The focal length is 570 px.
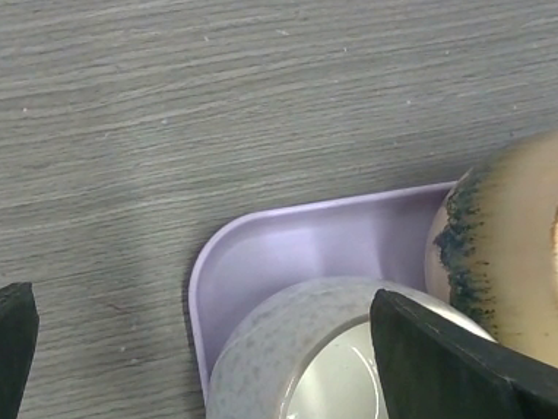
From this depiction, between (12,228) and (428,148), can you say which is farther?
(428,148)

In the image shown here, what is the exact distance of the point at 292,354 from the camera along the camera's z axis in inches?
6.14

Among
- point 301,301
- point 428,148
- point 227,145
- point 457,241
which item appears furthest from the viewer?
point 428,148

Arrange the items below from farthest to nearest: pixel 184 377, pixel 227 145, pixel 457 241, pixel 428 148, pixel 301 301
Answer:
pixel 428 148, pixel 227 145, pixel 184 377, pixel 457 241, pixel 301 301

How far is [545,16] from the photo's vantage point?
29.9 centimetres

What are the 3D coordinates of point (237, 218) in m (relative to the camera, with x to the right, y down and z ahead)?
(-0.018, 0.004, 0.244)

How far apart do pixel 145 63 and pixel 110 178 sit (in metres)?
0.053

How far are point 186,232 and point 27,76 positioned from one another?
94 mm

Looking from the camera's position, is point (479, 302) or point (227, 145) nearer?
point (479, 302)

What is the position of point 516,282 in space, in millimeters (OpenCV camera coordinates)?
(72, 23, 183)

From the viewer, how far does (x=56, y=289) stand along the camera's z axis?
22.0 cm

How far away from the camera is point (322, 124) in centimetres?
26.0

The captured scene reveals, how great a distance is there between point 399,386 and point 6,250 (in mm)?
164

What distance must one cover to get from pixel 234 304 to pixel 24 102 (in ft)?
0.398

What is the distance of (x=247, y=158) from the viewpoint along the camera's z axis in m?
0.249

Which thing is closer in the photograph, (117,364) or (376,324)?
(376,324)

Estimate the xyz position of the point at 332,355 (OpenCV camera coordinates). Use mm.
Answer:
(21, 59, 232)

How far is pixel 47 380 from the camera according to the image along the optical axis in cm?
21.4

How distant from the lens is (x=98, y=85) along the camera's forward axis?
23.8 centimetres

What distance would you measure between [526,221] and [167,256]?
0.132 metres

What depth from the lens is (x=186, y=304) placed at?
0.232 metres

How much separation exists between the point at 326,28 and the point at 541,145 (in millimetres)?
113

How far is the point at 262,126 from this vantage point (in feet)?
0.831
